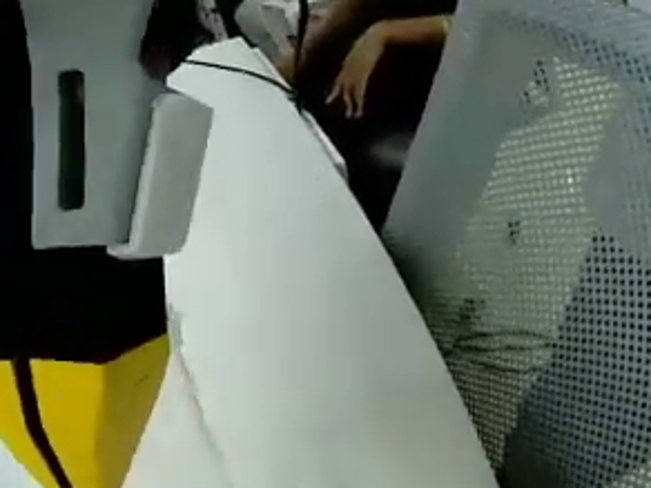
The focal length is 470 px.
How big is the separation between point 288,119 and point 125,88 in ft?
1.183

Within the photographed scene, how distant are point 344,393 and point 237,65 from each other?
0.477 meters

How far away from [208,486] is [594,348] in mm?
179

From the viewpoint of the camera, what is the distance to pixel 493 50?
208 millimetres

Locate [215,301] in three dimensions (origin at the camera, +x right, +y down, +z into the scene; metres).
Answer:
(-0.064, 0.033, 0.266)

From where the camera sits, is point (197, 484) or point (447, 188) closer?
point (197, 484)

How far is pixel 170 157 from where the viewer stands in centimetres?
8.1

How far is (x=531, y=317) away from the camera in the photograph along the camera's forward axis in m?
0.206

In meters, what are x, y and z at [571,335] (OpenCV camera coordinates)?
(0.109, 0.033, 0.184)

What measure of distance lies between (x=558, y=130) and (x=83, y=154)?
188mm

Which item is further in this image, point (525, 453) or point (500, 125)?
point (500, 125)

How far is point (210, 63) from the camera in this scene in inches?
22.99

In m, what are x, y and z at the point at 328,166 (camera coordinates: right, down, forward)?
(0.004, -0.059, 0.356)

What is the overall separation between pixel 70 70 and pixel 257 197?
0.863 ft

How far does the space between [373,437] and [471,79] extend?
7.08 inches

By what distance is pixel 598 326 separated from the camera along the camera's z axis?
0.171 metres

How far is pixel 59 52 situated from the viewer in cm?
7.4

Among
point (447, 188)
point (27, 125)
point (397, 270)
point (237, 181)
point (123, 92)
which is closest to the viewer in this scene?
point (123, 92)

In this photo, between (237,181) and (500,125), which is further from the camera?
(237,181)

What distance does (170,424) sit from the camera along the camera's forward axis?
8.20 inches

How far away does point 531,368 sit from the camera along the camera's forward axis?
20.3 centimetres

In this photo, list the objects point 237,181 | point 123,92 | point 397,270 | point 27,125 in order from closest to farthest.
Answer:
point 123,92, point 27,125, point 397,270, point 237,181

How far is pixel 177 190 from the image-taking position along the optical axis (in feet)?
0.278
